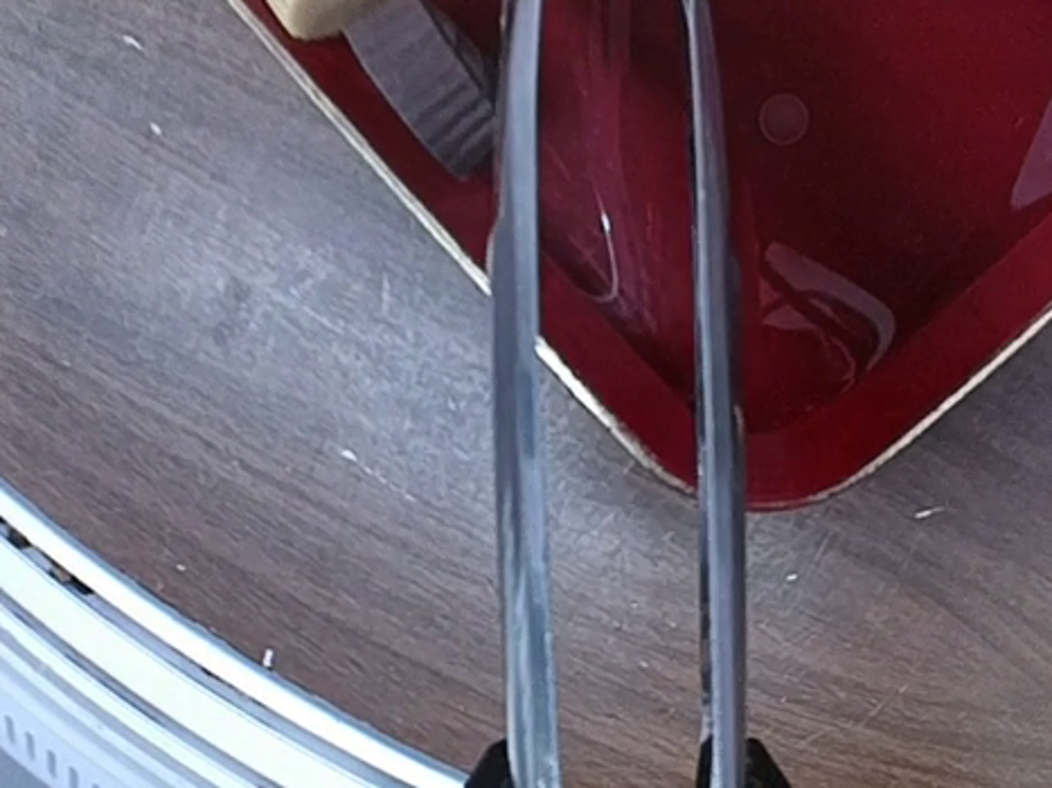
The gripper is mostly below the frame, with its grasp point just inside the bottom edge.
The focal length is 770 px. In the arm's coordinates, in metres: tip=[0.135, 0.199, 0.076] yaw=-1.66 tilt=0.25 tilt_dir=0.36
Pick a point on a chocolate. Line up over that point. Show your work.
Chocolate: pixel (431, 75)
Going straight down, the gripper lands at: (660, 557)
Gap right in the image ≈ -0.035 m
Gap up in the image ≈ 0.096 m
Image right, in the arm's axes = (cos(yaw), sin(yaw)) = (cos(-1.66), sin(-1.66)) = (-0.089, -0.996)
Image up, in the arm's axes = (-sin(yaw), cos(yaw)) = (0.996, -0.089)
Move = gap right × image right + gap up × image up = -0.035 × (-0.089, -0.996) + 0.096 × (0.996, -0.089) = (0.099, 0.026) m
Goal = tip + move = (0.135, 0.199) + (0.099, 0.026) = (0.234, 0.225) m
Distance to move = √(0.099² + 0.026²) = 0.102 m
Lined up before the move (within 0.02 m)? 0.102 ≥ 0.02, so no
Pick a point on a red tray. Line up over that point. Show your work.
Red tray: pixel (996, 37)
Going straight down, the gripper lands at: (660, 557)
Gap right in the image ≈ 0.069 m
Gap up in the image ≈ 0.109 m
Image right, in the arm's axes = (cos(yaw), sin(yaw)) = (cos(-1.66), sin(-1.66)) = (-0.089, -0.996)
Image up, in the arm's axes = (-sin(yaw), cos(yaw)) = (0.996, -0.089)
Move = gap right × image right + gap up × image up = 0.069 × (-0.089, -0.996) + 0.109 × (0.996, -0.089) = (0.102, -0.078) m
Goal = tip + move = (0.135, 0.199) + (0.102, -0.078) = (0.237, 0.121) m
Distance to move = √(0.102² + (-0.078)²) = 0.128 m
Lined up before the move (within 0.02 m)? 0.128 ≥ 0.02, so no
